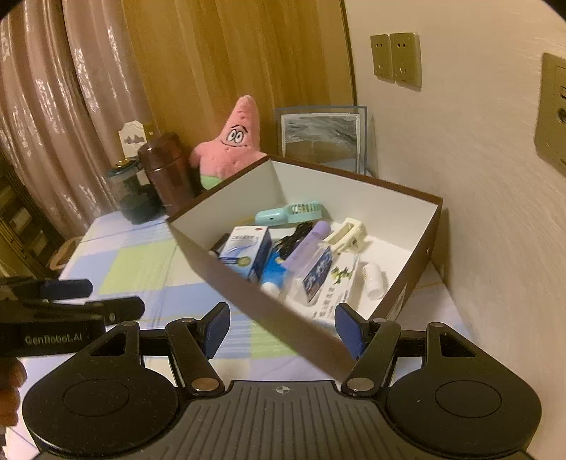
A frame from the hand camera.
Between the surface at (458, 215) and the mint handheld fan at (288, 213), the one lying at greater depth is the mint handheld fan at (288, 213).
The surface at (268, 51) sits 48.4 cm from the camera.
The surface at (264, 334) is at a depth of 34.8 cm.
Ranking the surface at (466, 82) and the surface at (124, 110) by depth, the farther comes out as the surface at (124, 110).
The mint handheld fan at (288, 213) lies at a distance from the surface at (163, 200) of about 33.2 cm.
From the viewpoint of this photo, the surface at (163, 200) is 59.9 cm away.
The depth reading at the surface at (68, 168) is 134.7 cm.
